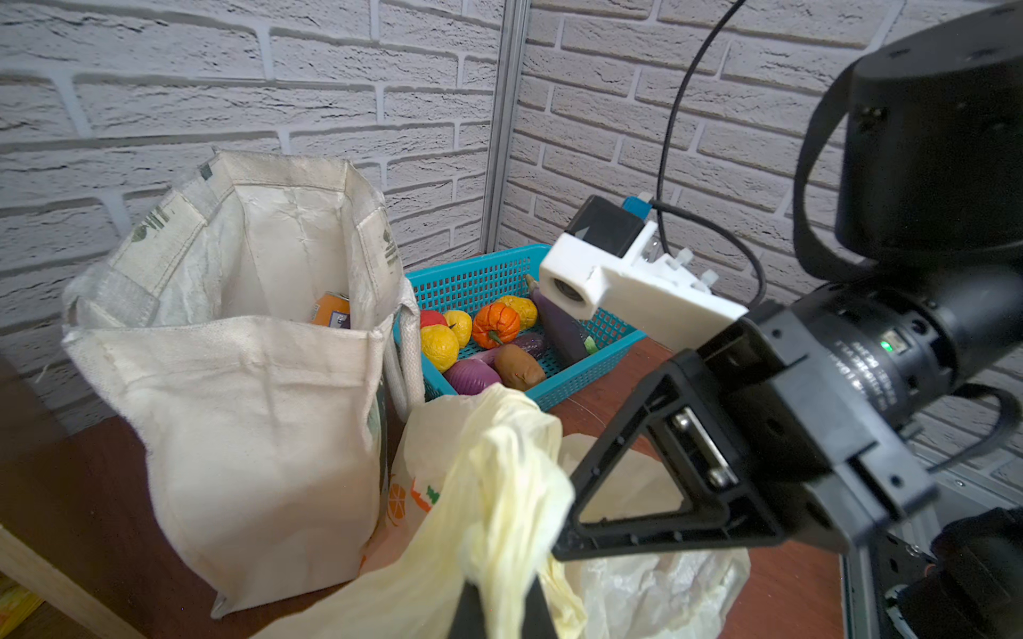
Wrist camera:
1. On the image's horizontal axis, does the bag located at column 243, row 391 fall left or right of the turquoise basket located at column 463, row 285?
left
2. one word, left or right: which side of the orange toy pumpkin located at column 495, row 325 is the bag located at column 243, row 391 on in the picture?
left
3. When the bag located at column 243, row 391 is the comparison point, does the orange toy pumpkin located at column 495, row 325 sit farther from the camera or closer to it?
farther
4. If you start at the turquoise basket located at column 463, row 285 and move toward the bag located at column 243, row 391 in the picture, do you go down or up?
down
